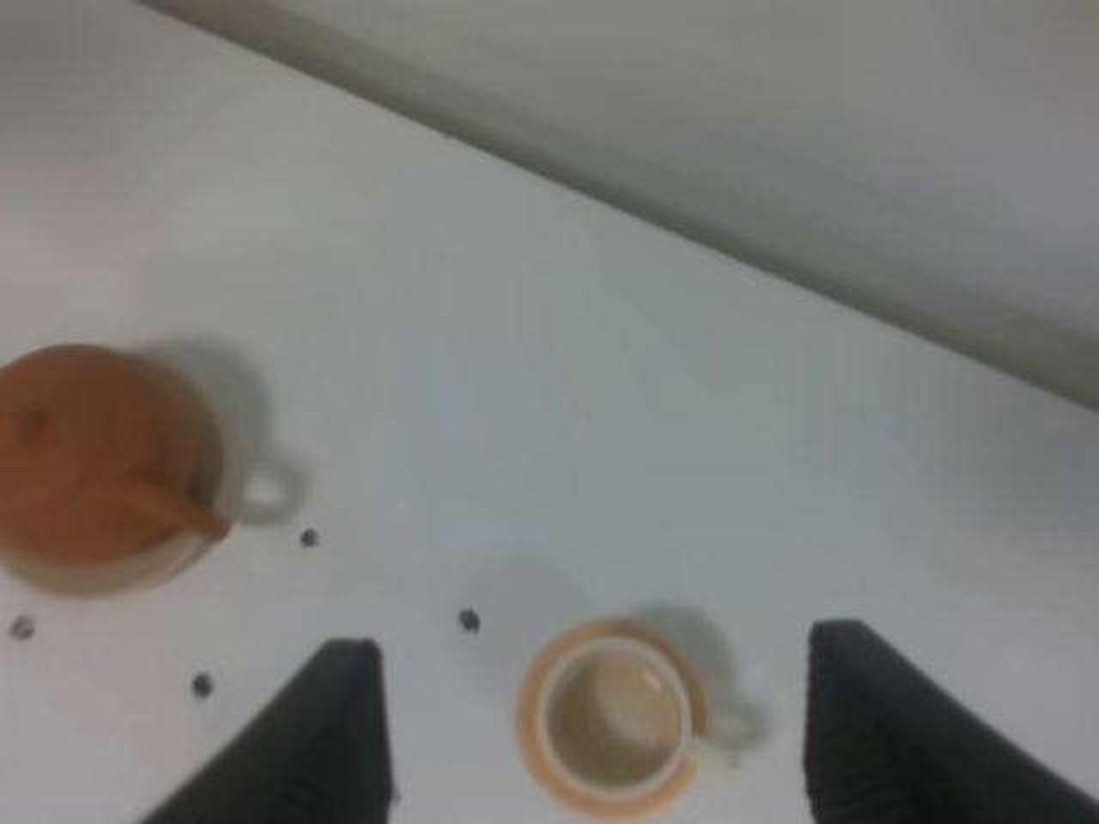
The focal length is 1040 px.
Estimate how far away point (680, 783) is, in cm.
40.9
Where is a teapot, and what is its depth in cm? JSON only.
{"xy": [93, 464], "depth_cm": 39.3}
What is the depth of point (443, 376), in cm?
47.9
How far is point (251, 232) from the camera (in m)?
0.508
